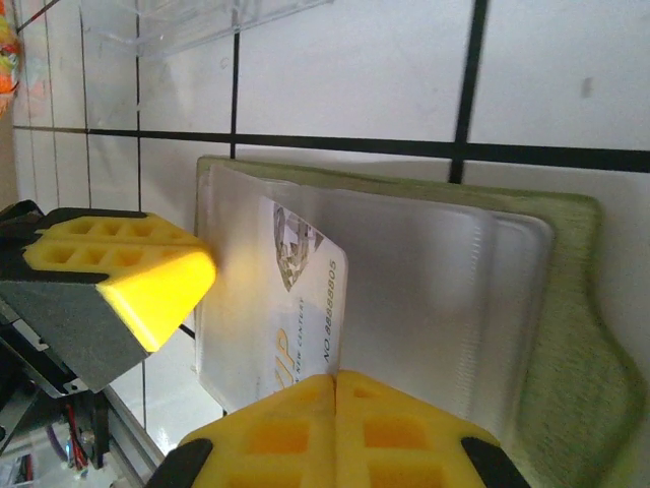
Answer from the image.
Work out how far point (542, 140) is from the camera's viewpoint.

84 mm

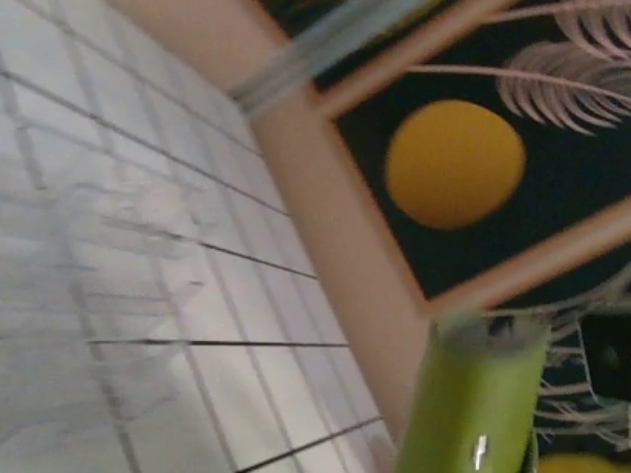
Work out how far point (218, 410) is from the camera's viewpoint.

423 mm

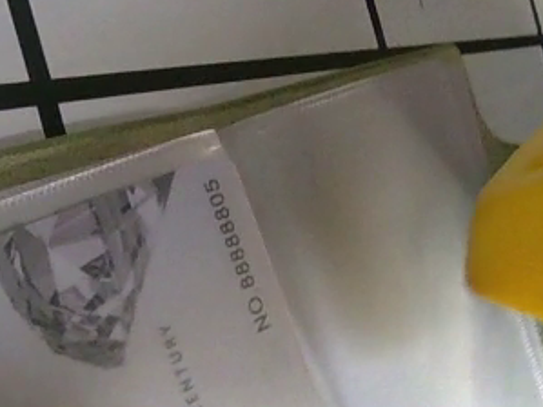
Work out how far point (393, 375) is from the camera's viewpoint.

141 mm

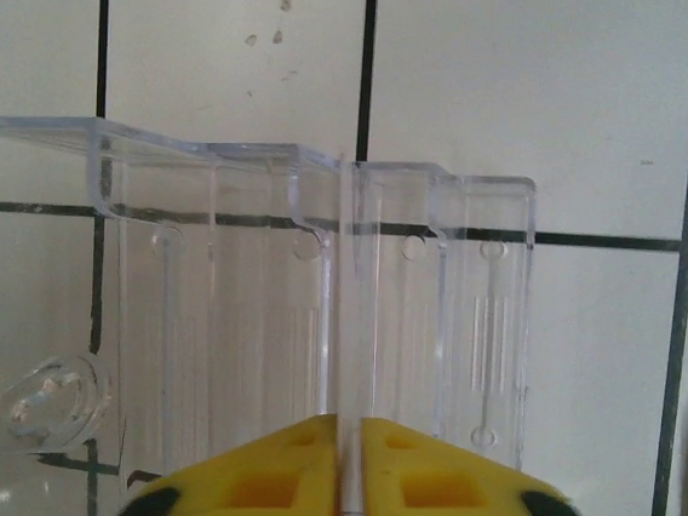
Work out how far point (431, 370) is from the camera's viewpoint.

157 mm

